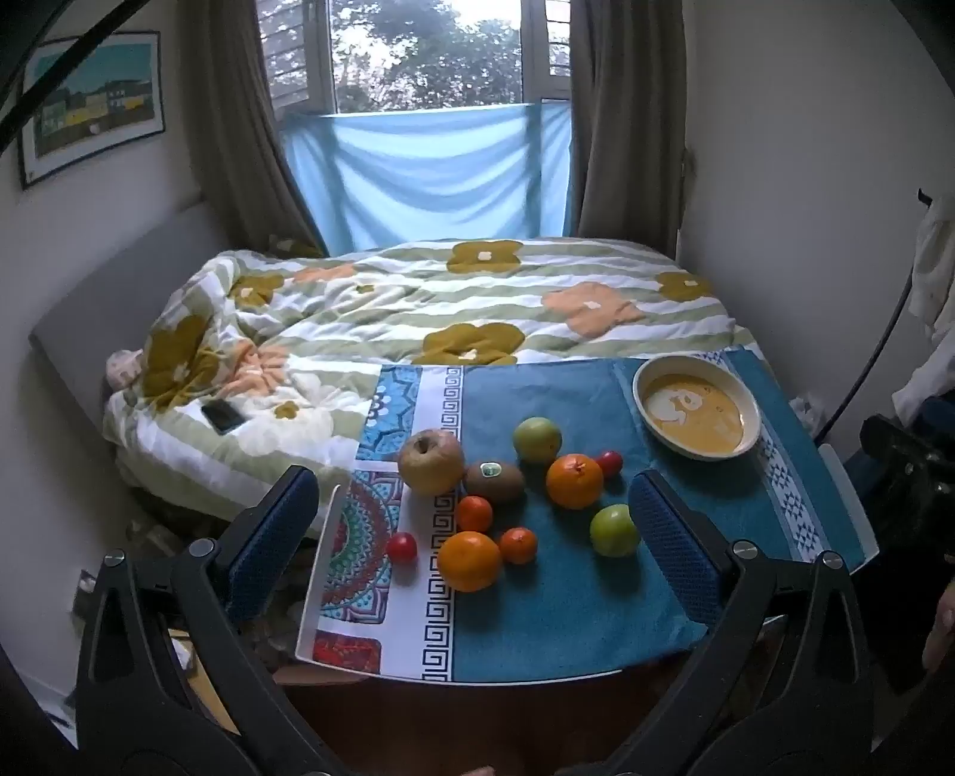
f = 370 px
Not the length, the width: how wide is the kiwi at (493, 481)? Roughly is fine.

About 4 centimetres.

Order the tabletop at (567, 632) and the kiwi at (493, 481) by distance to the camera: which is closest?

The tabletop.

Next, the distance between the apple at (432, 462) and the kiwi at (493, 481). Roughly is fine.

About 7 centimetres.

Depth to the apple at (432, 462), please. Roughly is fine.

About 35 centimetres.

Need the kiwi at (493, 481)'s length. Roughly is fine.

About 6 centimetres.

